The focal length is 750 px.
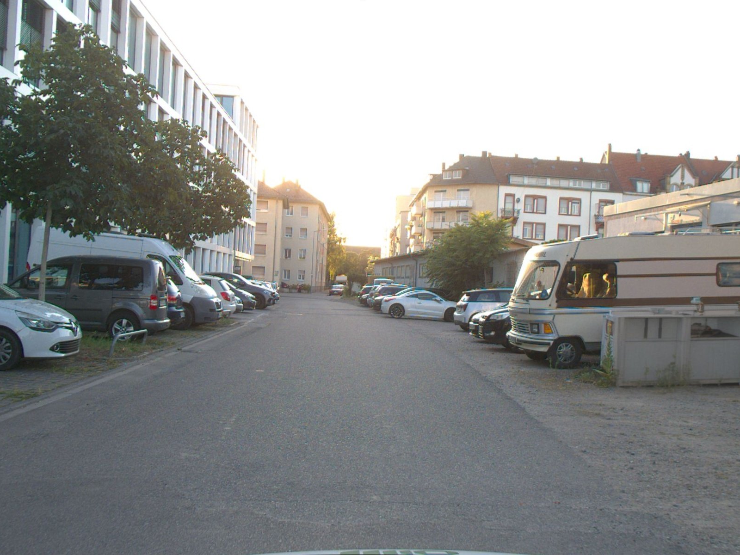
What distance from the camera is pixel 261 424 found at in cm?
814

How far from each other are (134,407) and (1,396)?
65.1 inches

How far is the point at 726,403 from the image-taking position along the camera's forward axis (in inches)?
434

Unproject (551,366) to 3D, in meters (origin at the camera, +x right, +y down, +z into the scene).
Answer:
(3.70, 1.72, 15.23)

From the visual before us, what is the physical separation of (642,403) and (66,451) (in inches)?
306

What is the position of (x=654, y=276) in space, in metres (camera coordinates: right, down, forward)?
(5.67, -0.02, 14.99)

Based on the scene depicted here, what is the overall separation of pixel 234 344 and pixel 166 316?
5.98 ft

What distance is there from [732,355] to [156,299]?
11362mm

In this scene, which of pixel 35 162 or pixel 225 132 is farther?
pixel 225 132

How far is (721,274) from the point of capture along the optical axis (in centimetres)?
1521

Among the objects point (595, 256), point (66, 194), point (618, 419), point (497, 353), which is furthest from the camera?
point (497, 353)

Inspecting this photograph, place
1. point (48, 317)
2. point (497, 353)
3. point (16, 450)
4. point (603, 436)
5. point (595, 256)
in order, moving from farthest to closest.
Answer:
point (497, 353) > point (595, 256) > point (48, 317) > point (603, 436) > point (16, 450)

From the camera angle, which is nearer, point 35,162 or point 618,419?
point 618,419

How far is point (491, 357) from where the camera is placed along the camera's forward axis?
658 inches

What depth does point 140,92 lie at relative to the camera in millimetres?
14912

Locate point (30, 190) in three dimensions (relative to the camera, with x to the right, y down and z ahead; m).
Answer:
(-6.07, -1.47, 13.25)

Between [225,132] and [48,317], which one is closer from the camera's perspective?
[48,317]

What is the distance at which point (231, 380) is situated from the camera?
37.5 ft

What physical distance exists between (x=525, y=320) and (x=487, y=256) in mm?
19242

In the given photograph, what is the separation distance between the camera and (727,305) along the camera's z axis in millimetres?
15138

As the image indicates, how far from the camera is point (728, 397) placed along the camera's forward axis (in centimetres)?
1161

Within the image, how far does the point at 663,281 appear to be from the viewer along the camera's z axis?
47.8 feet

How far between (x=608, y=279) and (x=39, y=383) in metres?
11.0
